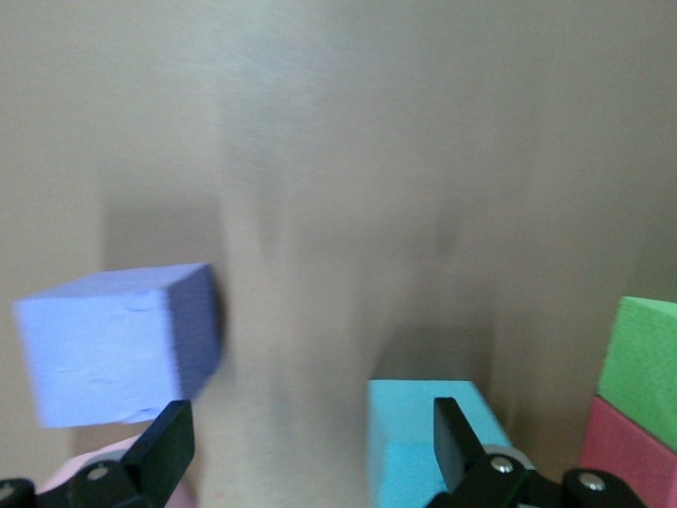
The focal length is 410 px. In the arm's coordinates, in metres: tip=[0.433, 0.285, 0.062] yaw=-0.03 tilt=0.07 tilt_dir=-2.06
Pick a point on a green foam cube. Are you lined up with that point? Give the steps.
Green foam cube: at (638, 381)
Where the gripper would land: (323, 339)
Error right in the picture ≈ 0.166 m
Error up in the picture ≈ -0.016 m
Picture right, in the arm's axes = (cos(yaw), sin(yaw)) = (cos(-0.03), sin(-0.03)) = (1.000, -0.030)
Picture up, in the arm's axes = (-sin(yaw), cos(yaw)) = (0.030, 1.000)
Move = error right × picture right + error up × picture up = 0.166 × (1.000, -0.030) + (-0.016) × (0.030, 1.000) = (0.166, -0.021) m
New position = tip + move = (0.433, 0.285) + (0.166, -0.021) = (0.599, 0.264) m
Length of the move = √(0.166² + (-0.021)²) = 0.167 m
Lined up (within 0.02 m)? 0.167 ≥ 0.02, so no
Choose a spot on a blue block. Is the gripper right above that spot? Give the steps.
Blue block: at (121, 343)
Where the gripper would land: (323, 339)
Error right in the picture ≈ -0.081 m
Error up in the picture ≈ 0.023 m
Picture right, in the arm's axes = (cos(yaw), sin(yaw)) = (cos(-0.03), sin(-0.03)) = (1.000, -0.030)
Picture up, in the arm's axes = (-sin(yaw), cos(yaw)) = (0.030, 1.000)
Move = error right × picture right + error up × picture up = -0.081 × (1.000, -0.030) + 0.023 × (0.030, 1.000) = (-0.080, 0.025) m
New position = tip + move = (0.433, 0.285) + (-0.080, 0.025) = (0.353, 0.310) m
Length of the move = √((-0.080)² + 0.025²) = 0.084 m
Lined up (within 0.02 m)? 0.084 ≥ 0.02, so no
